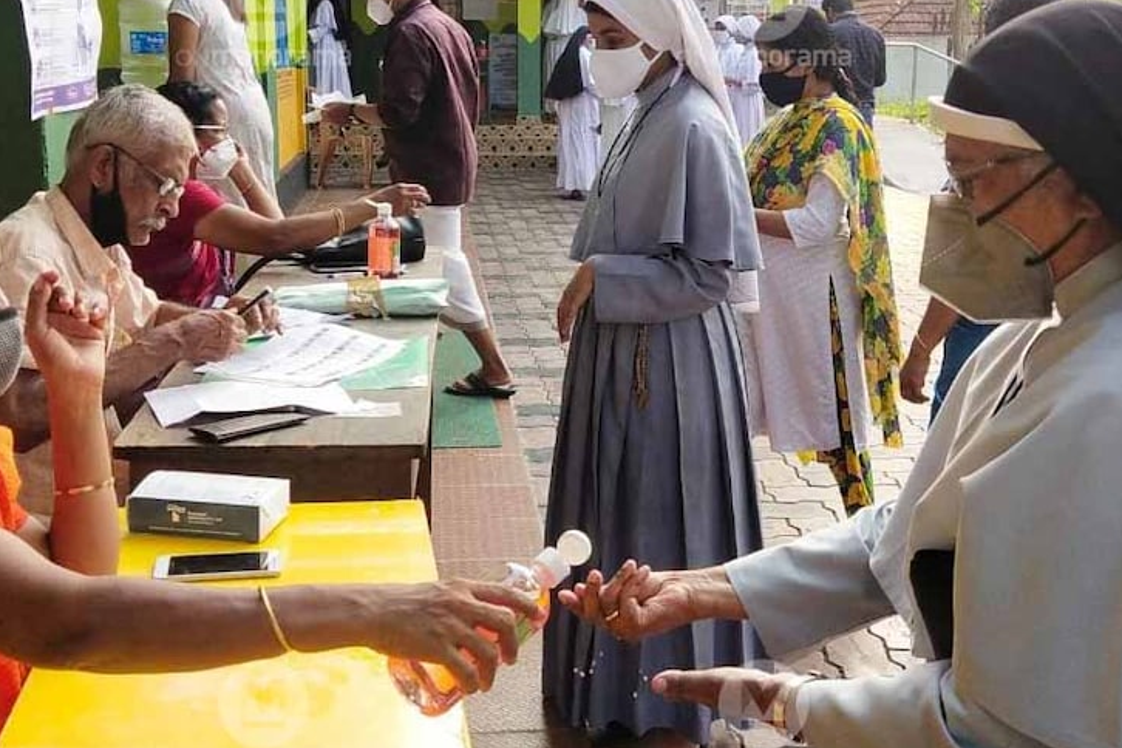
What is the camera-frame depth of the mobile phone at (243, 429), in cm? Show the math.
Edge pixels: (192, 436), (311, 414)
True span parallel to the image plane ≈ 24.7 cm
Span in the image = √((311 − 192)² + (436 − 414)²) = 121 px
Focal length ≈ 1340 px
Distance = focal length × true span ÷ span in the image = 1340 × 24.7 ÷ 121 = 273.5 cm
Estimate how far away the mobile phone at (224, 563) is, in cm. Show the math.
Edge pixels: (153, 568), (281, 562)
True span parallel to the image plane ≈ 20.1 cm
Span in the image = √((281 − 153)² + (568 − 562)²) = 128 px
Distance = focal length × true span ÷ span in the image = 1340 × 20.1 ÷ 128 = 210.4 cm
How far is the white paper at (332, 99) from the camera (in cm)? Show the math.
Edge pixels: (303, 121), (364, 96)
True span parallel to the image plane ≈ 31.0 cm
Span in the image = √((364 − 303)² + (121 − 96)²) = 66 px
Distance = focal length × true span ÷ span in the image = 1340 × 31.0 ÷ 66 = 629.4 cm
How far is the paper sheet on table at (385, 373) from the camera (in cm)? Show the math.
Edge pixels: (341, 381), (430, 367)
True span parallel to the image plane ≈ 21.4 cm
Span in the image = √((430 − 341)² + (381 − 367)²) = 90 px
Distance = focal length × true span ÷ span in the image = 1340 × 21.4 ÷ 90 = 318.6 cm
